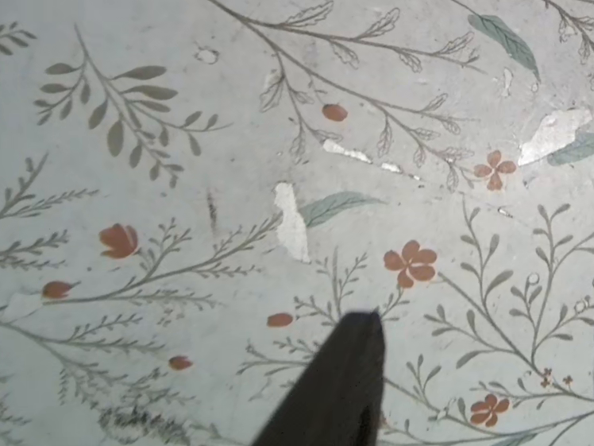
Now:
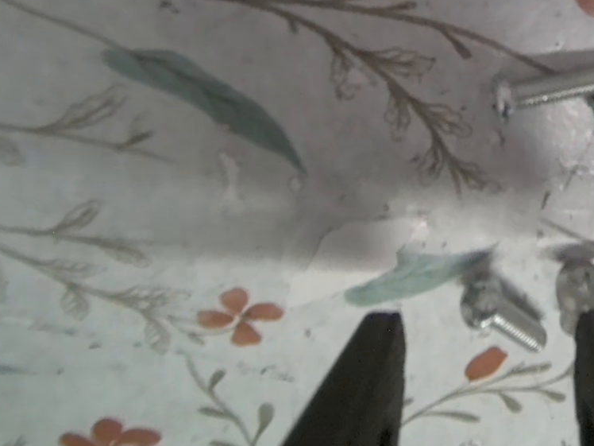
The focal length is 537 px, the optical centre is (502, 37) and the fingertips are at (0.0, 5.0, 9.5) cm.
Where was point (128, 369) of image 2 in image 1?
[432, 204]
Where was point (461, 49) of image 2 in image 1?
out of view
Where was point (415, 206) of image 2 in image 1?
[587, 102]
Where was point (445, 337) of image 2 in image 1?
[593, 191]
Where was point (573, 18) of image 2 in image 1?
out of view
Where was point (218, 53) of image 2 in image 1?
[514, 17]
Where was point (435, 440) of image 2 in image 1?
[581, 271]
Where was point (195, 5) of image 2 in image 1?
out of view
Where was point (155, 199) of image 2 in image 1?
[471, 94]
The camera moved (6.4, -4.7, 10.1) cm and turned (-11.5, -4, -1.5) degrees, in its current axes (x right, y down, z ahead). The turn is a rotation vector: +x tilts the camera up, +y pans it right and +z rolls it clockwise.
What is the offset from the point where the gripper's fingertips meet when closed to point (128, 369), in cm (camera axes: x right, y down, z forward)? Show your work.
Same point in image 1: (432, 204)
Lens distortion: small
With the camera's turn undone = (432, 204) rotated by (11.5, 4, 1.5) degrees = (469, 89)
Disparity in x = 469 − 128 = 341 px
Pixels from centre = 469 − 502 = -33 px
Depth = (focal length × move right − pixels from centre × move ahead) / disparity = (537 × 6.4 − (-33) × 10.1) / 341 = (3436.8 − (-333.3)) / 341 = 3770.1 / 341 = 11.1 cm
Right of the camera ≈ -7.7 cm
Down from the camera ≈ 6.4 cm
Offset = (right, down, depth) − fingertips = (-7.7, 6.4, 11.1) − (0.0, 5.0, 9.5) = (-7.7, 1.4, 1.6) cm
Between the fingers? no
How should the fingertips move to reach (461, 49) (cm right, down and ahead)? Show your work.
Same point in image 1: out of view, so can't triangulate
Estimated depth ≈ 9.1 cm
Right of the camera = (x − centre x) × depth / focal length = (461 − 502) × 9.1 / 537 = -0.7 cm
Down from the camera = (y − centre y) × depth / focal length = (49 − 37) × 9.1 / 537 = 0.2 cm
Offset = (right, down, depth) − fingertips = (-0.7, 0.2, 9.1) − (0.0, 5.0, 9.5) = (-0.7, -4.8, -0.4) cm
Between the fingers? no
